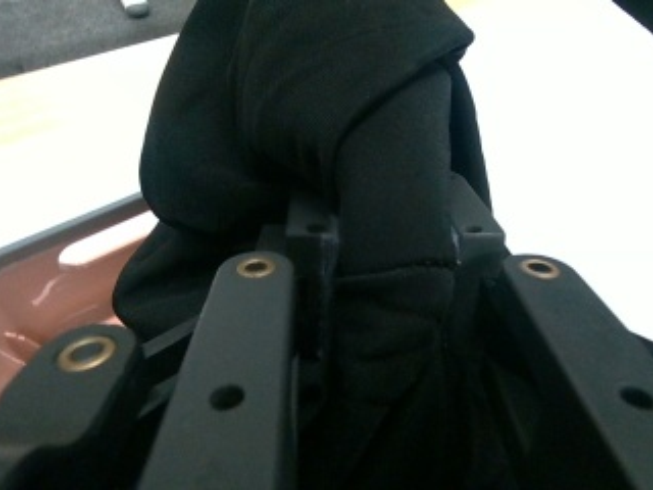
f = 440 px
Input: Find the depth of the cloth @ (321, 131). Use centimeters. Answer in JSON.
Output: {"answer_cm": 9.3}
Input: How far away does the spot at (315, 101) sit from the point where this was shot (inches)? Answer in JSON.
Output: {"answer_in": 3.7}
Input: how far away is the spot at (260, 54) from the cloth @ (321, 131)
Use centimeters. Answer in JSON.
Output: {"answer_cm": 2.7}
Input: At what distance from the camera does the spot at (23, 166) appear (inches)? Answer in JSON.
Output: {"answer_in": 14.2}
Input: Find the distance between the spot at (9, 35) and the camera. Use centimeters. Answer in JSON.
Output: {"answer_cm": 123.1}
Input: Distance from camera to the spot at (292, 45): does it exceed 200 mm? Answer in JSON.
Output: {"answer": false}
